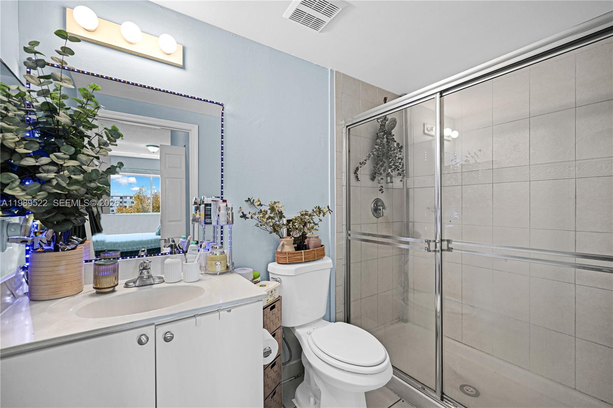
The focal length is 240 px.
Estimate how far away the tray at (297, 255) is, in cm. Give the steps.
Edge pixels: (275, 258), (325, 252)
Real size ≈ 34.9 cm
Size in pixels = √((325 − 275)² + (258 − 252)²) = 50 px
Distance = focal length × real size ÷ size in pixels = 240 × 34.9 ÷ 50 = 167.5 cm
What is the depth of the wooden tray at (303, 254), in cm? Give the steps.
Edge pixels: (275, 258), (325, 252)
Real size ≈ 34.9 cm
Size in pixels = √((325 − 275)² + (258 − 252)²) = 50 px
Distance = focal length × real size ÷ size in pixels = 240 × 34.9 ÷ 50 = 167.5 cm
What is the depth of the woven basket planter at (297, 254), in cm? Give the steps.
Edge pixels: (275, 258), (325, 252)
Real size ≈ 34.8 cm
Size in pixels = √((325 − 275)² + (258 − 252)²) = 50 px
Distance = focal length × real size ÷ size in pixels = 240 × 34.8 ÷ 50 = 167.0 cm
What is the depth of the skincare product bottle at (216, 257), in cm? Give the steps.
Edge pixels: (216, 244), (216, 272)
Real size ≈ 14.8 cm
Size in pixels = 272 − 244 = 28 px
Distance = focal length × real size ÷ size in pixels = 240 × 14.8 ÷ 28 = 126.9 cm
